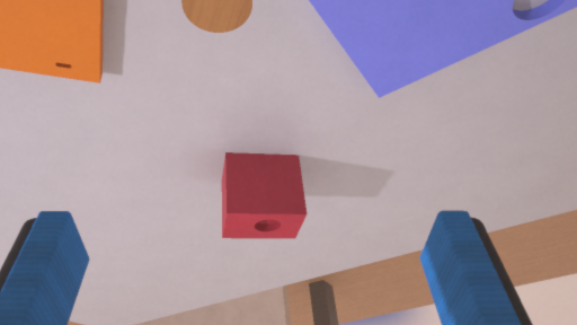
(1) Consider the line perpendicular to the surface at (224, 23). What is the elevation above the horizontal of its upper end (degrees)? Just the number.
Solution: 90
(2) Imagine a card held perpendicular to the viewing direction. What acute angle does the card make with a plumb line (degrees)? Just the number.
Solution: 34
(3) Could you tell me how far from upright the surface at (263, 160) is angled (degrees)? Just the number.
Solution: 0
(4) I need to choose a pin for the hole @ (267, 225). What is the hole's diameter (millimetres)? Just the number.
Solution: 28
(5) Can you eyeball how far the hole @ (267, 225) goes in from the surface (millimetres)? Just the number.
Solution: 9
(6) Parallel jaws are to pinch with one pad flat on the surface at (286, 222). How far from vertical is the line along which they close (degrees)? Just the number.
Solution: 1
